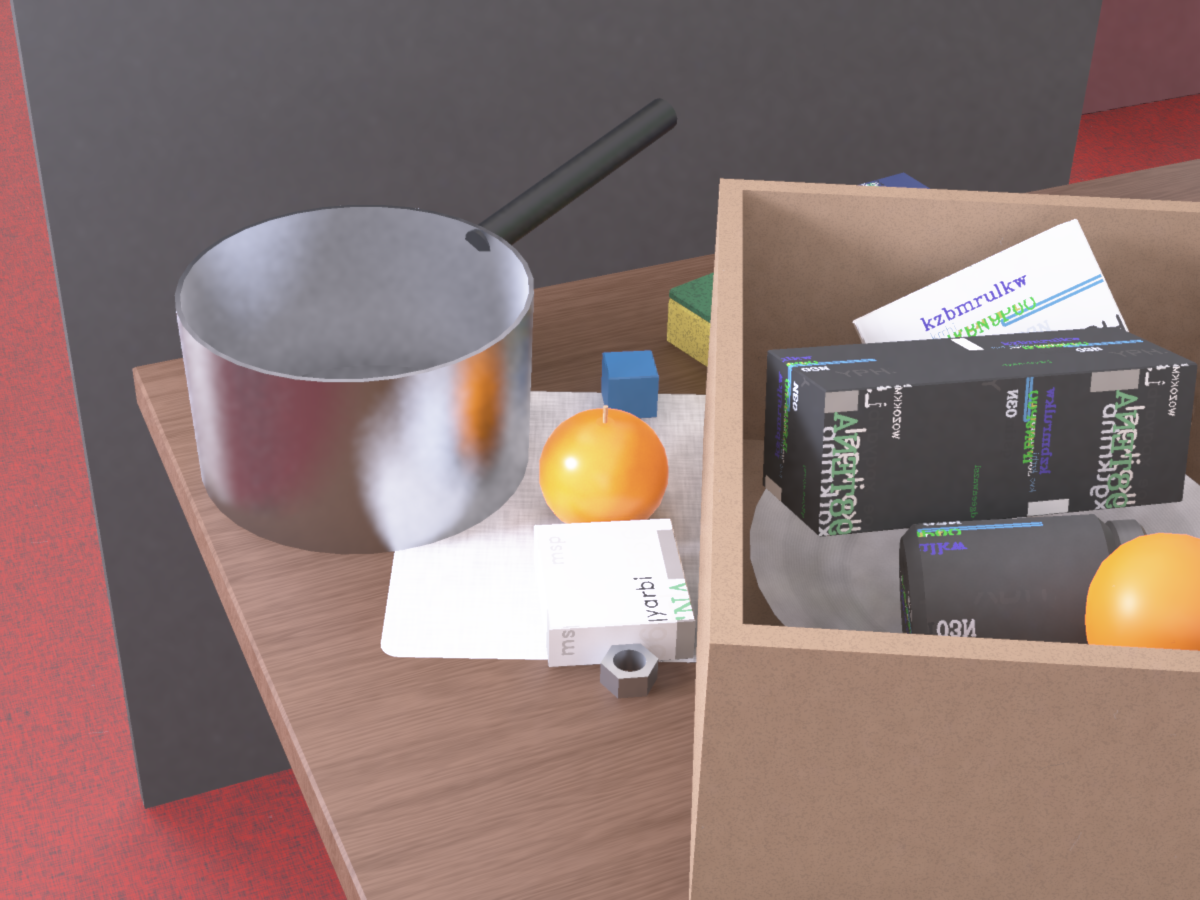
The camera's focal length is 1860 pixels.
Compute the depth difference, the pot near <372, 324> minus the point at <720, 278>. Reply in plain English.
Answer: Compared with the point at <720, 278>, the pot near <372, 324> is farther from the lens by 21.8 cm.
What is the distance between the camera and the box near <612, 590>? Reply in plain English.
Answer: In this image, the depth of the box near <612, 590> is roughly 96.5 cm.
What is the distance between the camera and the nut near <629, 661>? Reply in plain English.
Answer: Seen from the camera, the nut near <629, 661> lies at a depth of 95.2 cm.
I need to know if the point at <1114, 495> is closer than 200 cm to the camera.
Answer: yes
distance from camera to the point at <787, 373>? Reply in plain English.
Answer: From the lens, the point at <787, 373> is about 87.6 cm away.
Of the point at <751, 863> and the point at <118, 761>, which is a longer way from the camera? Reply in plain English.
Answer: For the point at <751, 863> versus the point at <118, 761>, the deeper object is the point at <118, 761>.
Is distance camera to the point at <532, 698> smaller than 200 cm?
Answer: yes
